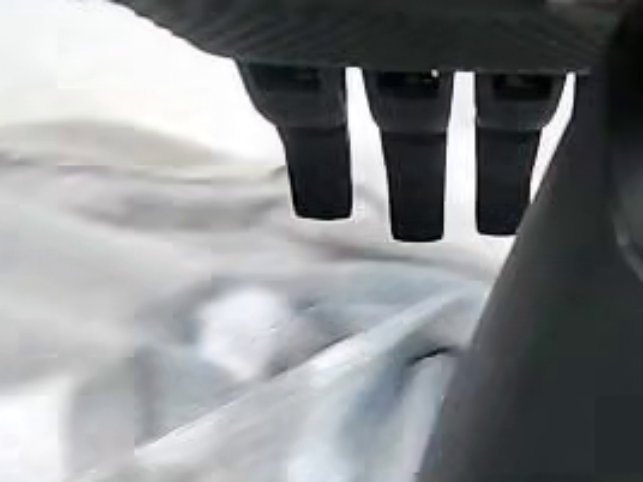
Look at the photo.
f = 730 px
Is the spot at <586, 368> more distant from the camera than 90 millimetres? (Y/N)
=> N
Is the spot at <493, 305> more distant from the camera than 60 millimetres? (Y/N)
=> Y
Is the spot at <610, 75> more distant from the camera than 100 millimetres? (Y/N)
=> N
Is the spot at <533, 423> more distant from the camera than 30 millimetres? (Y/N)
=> Y
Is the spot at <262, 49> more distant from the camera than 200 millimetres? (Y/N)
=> N
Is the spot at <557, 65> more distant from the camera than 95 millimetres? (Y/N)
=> N
